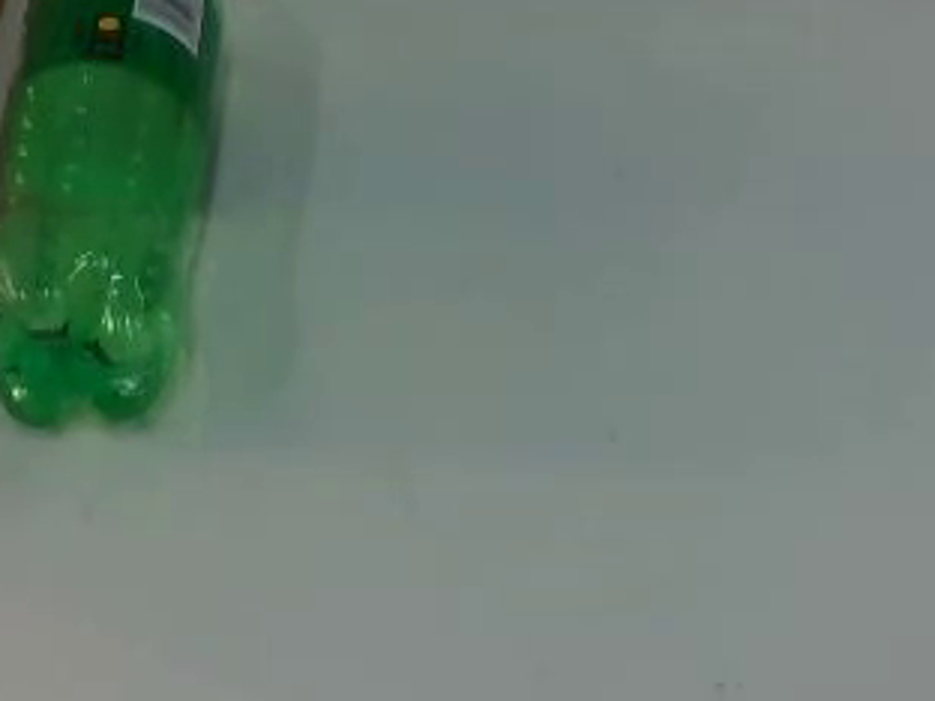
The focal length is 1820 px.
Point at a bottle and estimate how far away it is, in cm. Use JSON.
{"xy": [70, 316], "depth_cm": 48.7}
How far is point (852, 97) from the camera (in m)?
0.597
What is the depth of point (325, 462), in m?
0.503
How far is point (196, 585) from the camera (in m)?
0.477
